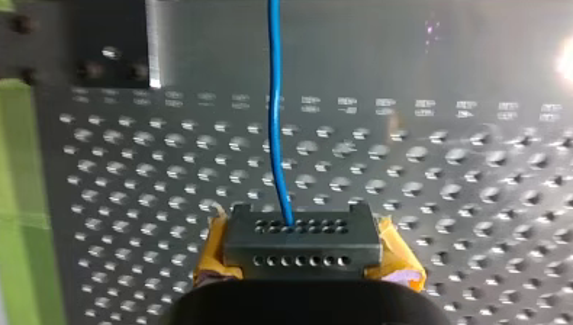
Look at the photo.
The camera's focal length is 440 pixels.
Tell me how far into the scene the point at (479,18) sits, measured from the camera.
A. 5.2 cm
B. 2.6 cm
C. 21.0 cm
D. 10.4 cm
C
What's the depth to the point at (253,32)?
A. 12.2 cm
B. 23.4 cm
B
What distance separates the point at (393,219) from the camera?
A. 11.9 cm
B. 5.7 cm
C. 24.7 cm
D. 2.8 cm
C
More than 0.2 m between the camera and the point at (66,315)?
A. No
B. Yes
B
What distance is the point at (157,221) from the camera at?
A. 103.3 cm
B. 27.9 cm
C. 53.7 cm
B
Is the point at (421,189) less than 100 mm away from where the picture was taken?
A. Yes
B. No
B
